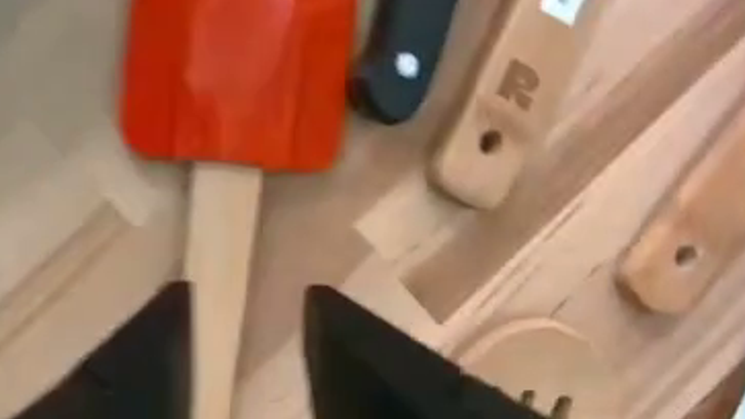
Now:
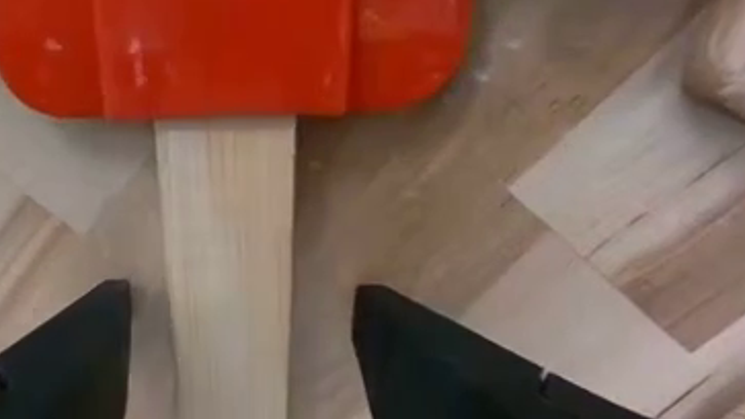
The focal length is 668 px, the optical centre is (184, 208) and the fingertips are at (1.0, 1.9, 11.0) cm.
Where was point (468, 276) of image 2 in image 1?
[336, 271]
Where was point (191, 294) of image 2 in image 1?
[198, 266]
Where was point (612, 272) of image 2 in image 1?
[403, 276]
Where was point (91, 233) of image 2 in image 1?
[141, 228]
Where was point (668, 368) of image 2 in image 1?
[430, 333]
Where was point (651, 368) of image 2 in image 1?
[423, 333]
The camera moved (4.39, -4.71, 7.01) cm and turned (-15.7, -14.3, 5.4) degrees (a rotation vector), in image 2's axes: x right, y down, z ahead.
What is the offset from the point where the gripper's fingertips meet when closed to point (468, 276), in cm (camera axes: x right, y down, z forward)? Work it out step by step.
Same point in image 1: (336, 271)
Lens distortion: small
Corrected for the turn = (336, 271) rotated by (15.7, 14.3, -5.4) degrees = (528, 58)
Shift in y = 58 - 276 = -218 px
Pixels from centre = 58 - 208 = -150 px
Depth = (focal length · move down - pixels from centre · move ahead) / shift = (668 · (-4.71) - (-150) · 7.01) / (-218) = (-3146.28 - (-1051.5)) / (-218) = -2094.78 / (-218) = 9.6 cm
Right of the camera = (x - centre x) · depth / focal length = (468 - 184) · 9.6 / 668 = 4.1 cm
Down from the camera = (y - centre y) · depth / focal length = (276 - 208) · 9.6 / 668 = 1.0 cm
Offset = (right, down, depth) - fingertips = (4.1, 1.0, 9.6) - (1.0, 1.9, 11.0) = (3.1, -0.9, -1.4) cm
If I closed now, would that point be between the fingertips? maybe
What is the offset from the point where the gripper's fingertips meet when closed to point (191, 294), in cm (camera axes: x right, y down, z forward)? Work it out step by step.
Same point in image 1: (198, 266)
Lens distortion: small
Corrected for the turn = (198, 266) rotated by (15.7, 14.3, -5.4) degrees = (368, 69)
Shift in y = 69 - 294 = -225 px
Pixels from centre = 69 - 208 = -139 px
Depth = (focal length · move down - pixels from centre · move ahead) / shift = (668 · (-4.71) - (-139) · 7.01) / (-225) = (-3146.28 - (-974.39)) / (-225) = -2171.89 / (-225) = 9.7 cm
Right of the camera = (x - centre x) · depth / focal length = (191 - 184) · 9.7 / 668 = 0.1 cm
Down from the camera = (y - centre y) · depth / focal length = (294 - 208) · 9.7 / 668 = 1.2 cm
Offset = (right, down, depth) - fingertips = (0.1, 1.2, 9.7) - (1.0, 1.9, 11.0) = (-0.9, -0.7, -1.3) cm
If I closed now, would that point be between the fingertips? maybe
